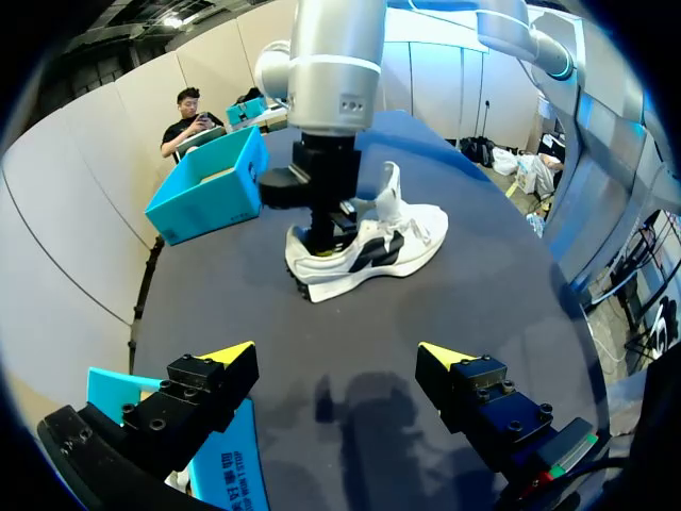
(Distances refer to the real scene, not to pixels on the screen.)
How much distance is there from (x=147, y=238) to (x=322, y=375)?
7.629 feet

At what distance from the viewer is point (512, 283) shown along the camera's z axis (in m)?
0.320

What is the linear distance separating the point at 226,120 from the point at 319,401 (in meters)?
2.678

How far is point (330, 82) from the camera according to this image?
0.160 metres

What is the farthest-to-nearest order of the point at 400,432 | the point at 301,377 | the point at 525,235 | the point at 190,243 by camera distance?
the point at 190,243
the point at 525,235
the point at 301,377
the point at 400,432

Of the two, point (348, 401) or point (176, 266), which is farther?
point (176, 266)

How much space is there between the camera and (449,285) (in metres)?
0.343

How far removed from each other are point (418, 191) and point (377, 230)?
0.266 meters

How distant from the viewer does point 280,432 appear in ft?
0.786

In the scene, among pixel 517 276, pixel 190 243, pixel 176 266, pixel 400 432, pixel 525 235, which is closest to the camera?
pixel 400 432

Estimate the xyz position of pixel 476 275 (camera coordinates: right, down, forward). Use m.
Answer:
(0.244, 0.025, 0.345)

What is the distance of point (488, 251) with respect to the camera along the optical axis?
36.9cm

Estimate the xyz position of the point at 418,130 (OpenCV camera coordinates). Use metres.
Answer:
(0.317, -0.515, 0.742)

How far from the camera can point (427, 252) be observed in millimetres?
352

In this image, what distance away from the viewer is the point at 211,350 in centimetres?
32.6

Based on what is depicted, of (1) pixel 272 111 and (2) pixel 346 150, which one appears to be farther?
(1) pixel 272 111

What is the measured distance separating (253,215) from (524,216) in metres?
0.674

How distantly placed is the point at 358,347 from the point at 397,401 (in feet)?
0.324

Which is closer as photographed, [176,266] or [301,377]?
[301,377]

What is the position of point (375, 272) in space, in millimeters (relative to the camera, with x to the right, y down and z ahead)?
(58, 17, 351)

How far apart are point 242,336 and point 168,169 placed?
8.646 feet

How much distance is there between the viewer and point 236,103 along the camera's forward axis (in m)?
1.418

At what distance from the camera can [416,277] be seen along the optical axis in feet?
1.192
